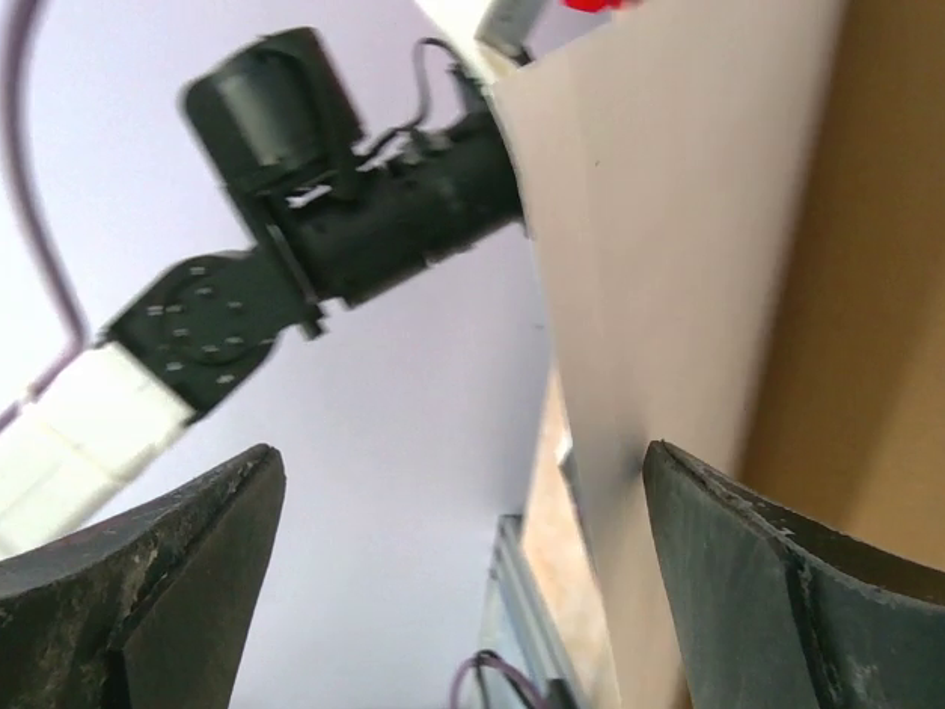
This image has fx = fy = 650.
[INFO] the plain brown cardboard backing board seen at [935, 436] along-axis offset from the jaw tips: 3.6 centimetres
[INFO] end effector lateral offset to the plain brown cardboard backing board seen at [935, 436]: Right: 15.0 centimetres
